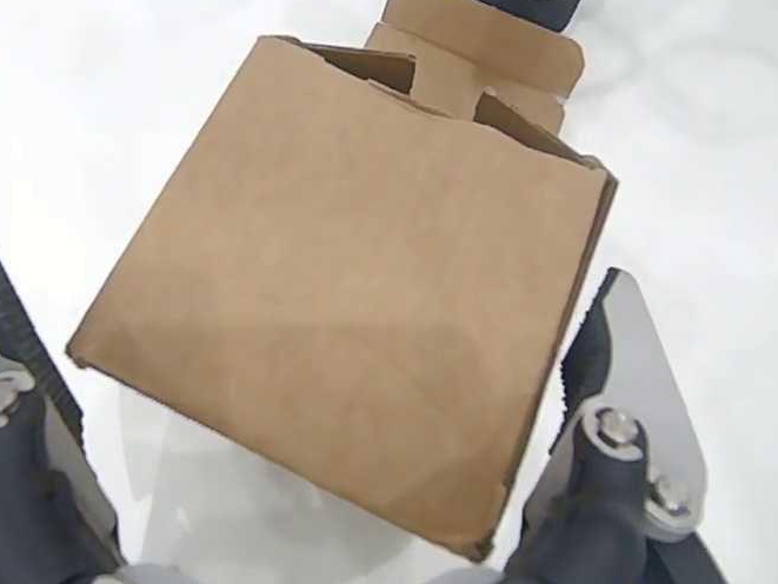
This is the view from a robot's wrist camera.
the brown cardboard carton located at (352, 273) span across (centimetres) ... 8.1
